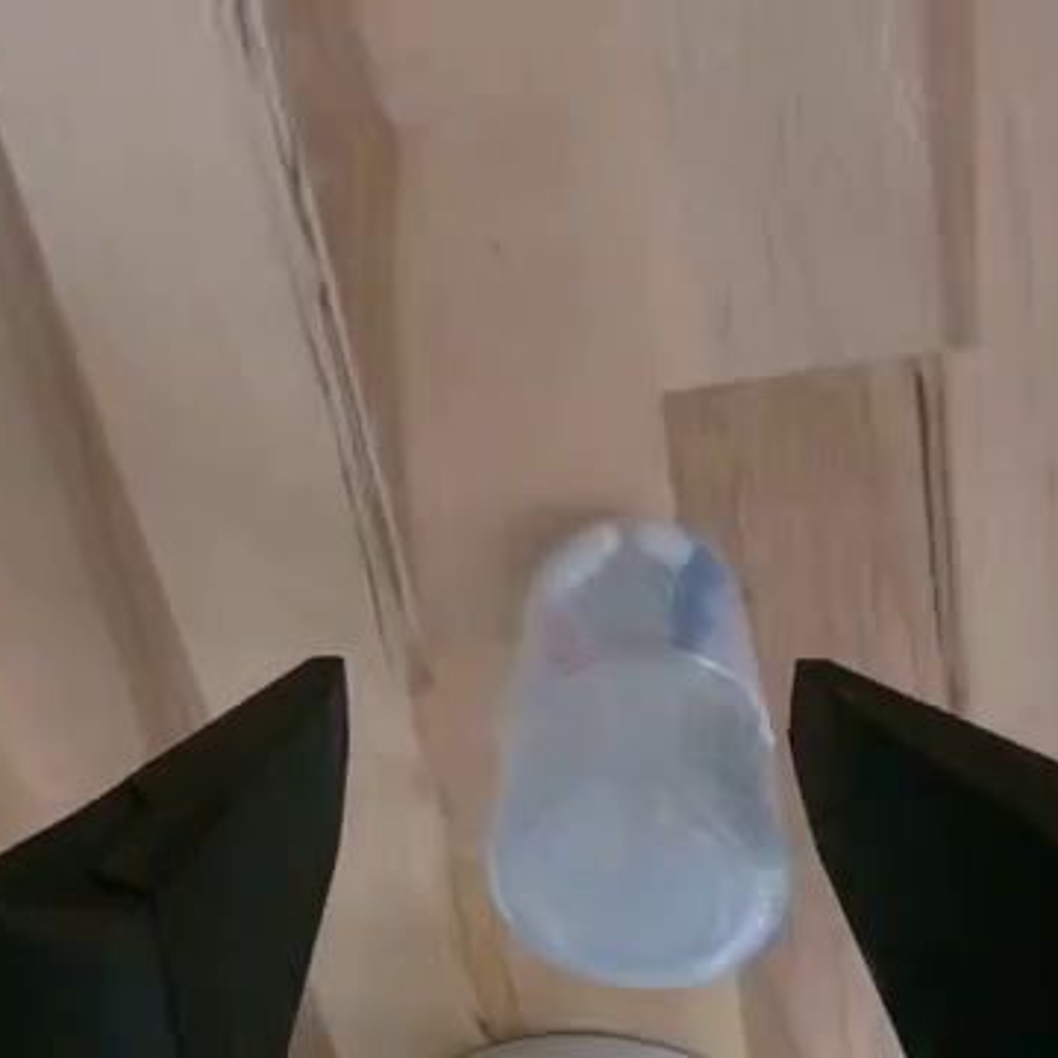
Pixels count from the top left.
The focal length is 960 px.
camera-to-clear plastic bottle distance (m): 0.096
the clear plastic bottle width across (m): 0.030
